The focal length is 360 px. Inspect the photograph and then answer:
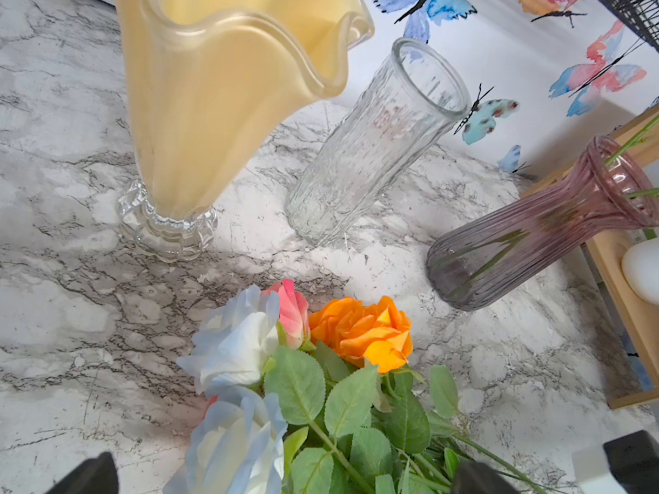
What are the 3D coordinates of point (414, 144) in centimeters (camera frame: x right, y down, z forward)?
(6.7, -7.7, 31.4)

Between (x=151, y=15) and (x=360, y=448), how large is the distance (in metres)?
0.25

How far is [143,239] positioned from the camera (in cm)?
30.6

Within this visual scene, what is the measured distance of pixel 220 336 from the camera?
0.636 feet

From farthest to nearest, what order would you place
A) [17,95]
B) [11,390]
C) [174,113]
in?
[17,95] → [11,390] → [174,113]

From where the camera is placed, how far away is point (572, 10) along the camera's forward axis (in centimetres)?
55.9

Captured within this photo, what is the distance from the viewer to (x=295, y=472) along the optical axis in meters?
0.21

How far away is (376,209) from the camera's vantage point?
50.3 cm

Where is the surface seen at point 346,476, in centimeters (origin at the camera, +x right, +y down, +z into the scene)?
(1.0, 14.3, 23.5)

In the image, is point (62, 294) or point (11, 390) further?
point (62, 294)

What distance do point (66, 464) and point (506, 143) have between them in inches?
30.76

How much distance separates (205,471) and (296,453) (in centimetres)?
6.7

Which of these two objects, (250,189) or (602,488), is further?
(250,189)

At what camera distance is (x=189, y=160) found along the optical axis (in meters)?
0.22

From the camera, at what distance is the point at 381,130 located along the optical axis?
1.029 ft

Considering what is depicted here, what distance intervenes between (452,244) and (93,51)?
1.493 feet

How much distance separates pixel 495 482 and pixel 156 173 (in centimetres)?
23.9

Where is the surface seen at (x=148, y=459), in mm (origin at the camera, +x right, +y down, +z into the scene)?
(-131, 144, 240)

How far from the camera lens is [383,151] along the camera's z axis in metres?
0.32

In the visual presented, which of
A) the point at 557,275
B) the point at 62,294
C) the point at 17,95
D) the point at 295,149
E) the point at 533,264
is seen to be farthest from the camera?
the point at 557,275

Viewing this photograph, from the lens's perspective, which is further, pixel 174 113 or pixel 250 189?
pixel 250 189

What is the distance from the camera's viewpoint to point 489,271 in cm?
44.2

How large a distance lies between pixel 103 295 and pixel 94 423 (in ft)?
0.30
